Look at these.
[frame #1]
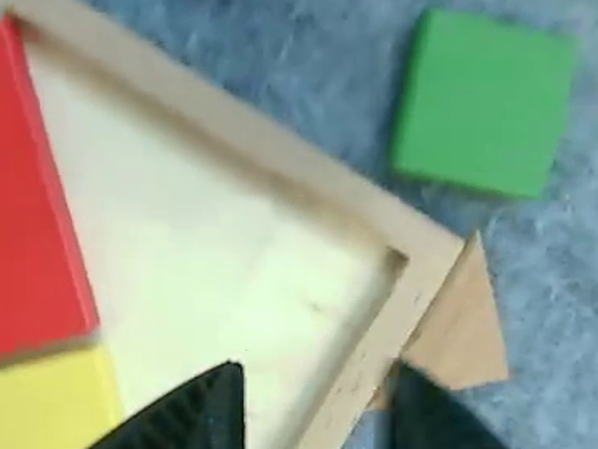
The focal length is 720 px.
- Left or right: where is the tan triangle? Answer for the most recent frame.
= right
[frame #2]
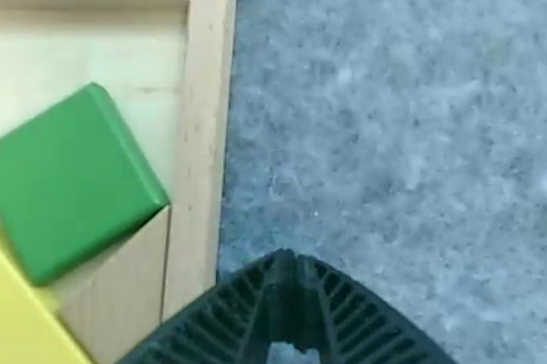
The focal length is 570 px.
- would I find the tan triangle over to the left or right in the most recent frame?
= left
